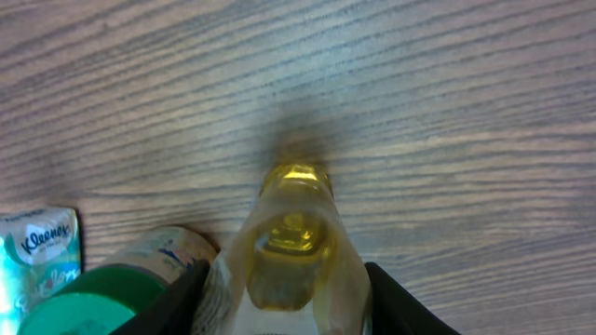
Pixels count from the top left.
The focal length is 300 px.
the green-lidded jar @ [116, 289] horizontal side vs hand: left
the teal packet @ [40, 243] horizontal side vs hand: left
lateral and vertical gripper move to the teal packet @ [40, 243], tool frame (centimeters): left by 14.6, then down by 4.0
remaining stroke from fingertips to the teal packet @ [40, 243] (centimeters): 6.5
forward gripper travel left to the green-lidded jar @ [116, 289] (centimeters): 1.9
